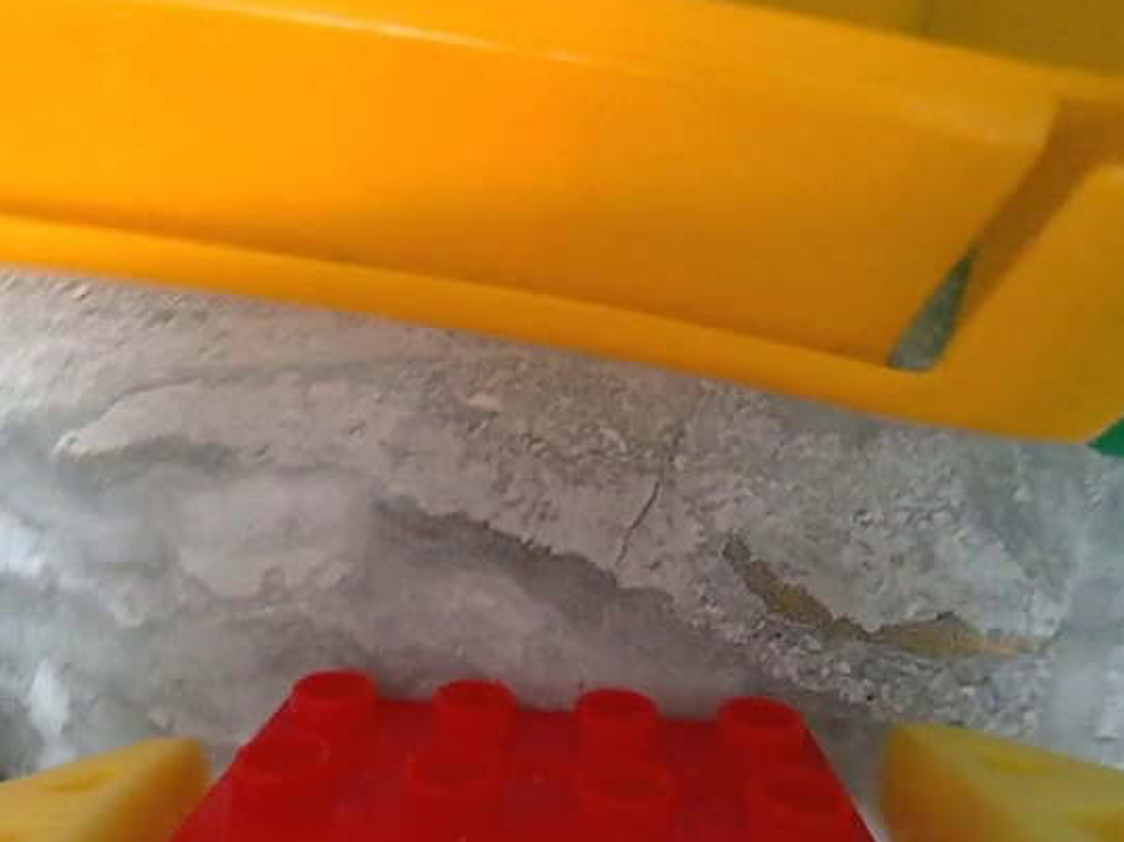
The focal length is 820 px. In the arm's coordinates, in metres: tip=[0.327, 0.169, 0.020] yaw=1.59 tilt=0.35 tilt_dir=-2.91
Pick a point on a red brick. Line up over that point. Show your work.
Red brick: at (533, 786)
Spot straight below the gripper: (545, 771)
Error right in the image ≈ 0.000 m
Error up in the image ≈ 0.006 m
Image right, in the arm's axes = (cos(yaw), sin(yaw)) = (cos(1.59), sin(1.59)) = (-0.019, 1.000)
Image up, in the arm's axes = (-sin(yaw), cos(yaw)) = (-1.000, -0.019)
Move = error right · image right + error up · image up = 0.000 · (-0.019, 1.000) + 0.006 · (-1.000, -0.019) = (-0.006, 0.000) m
Goal = tip + move = (0.327, 0.169) + (-0.006, 0.000) = (0.321, 0.169) m
Length of the move = √((-0.006)² + 0.000²) = 0.006 m
Lined up already (within 0.02 m)? 0.006 < 0.02, so yes
